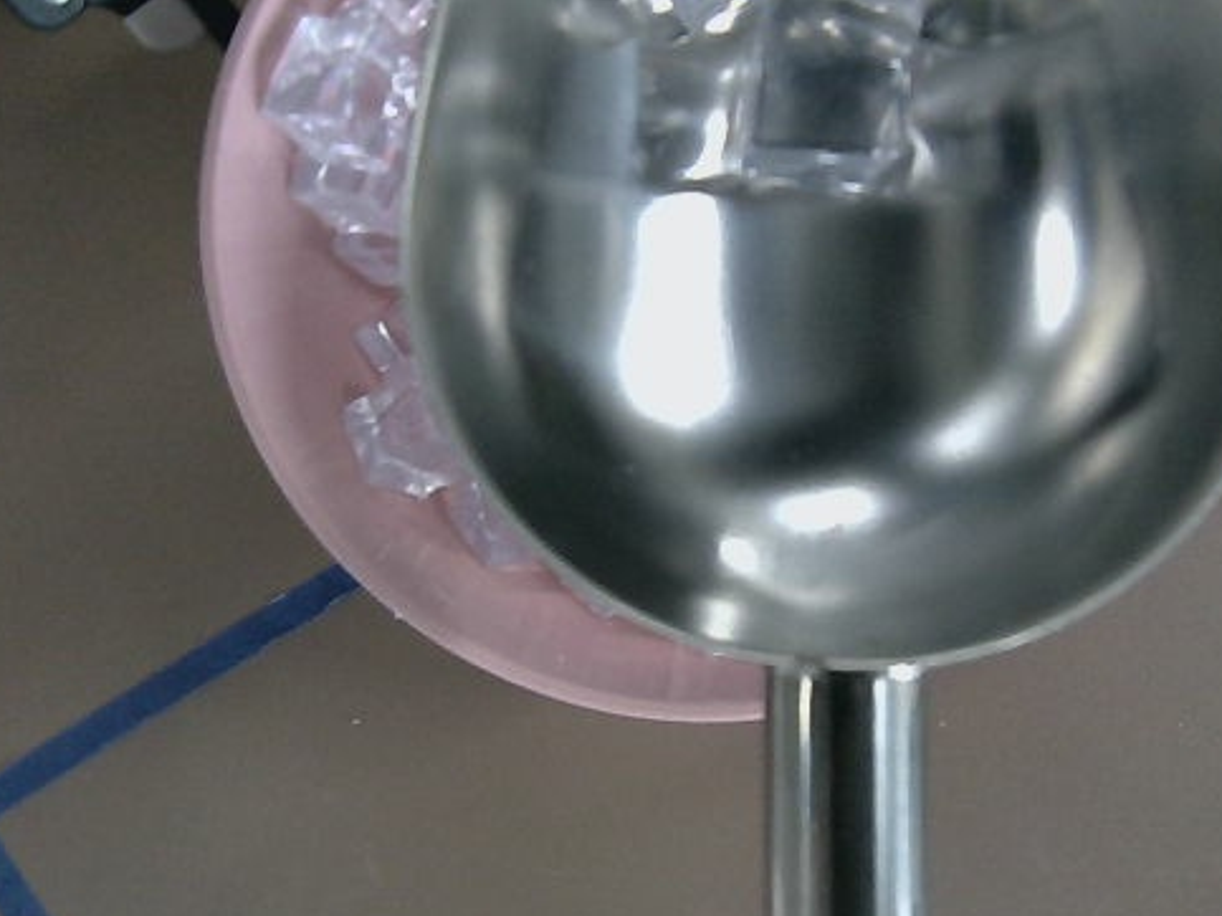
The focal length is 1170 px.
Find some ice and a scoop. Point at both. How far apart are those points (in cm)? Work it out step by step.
Ice: pixel (826, 130), depth ~ 14.3 cm
Scoop: pixel (853, 441), depth ~ 14.1 cm
Offset in the image plane ~ 3.8 cm
Depth offset = 14.3 - 14.1 = 0.2 cm
Straight-line distance = sqrt(offset in the image plane**2 + depth offset**2) = sqrt(3.8**2 + 0.2**2) = 3.8 cm
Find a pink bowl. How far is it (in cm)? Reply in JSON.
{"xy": [287, 307], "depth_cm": 24.6}
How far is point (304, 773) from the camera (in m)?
0.315
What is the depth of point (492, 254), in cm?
13.8
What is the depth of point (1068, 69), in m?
0.144
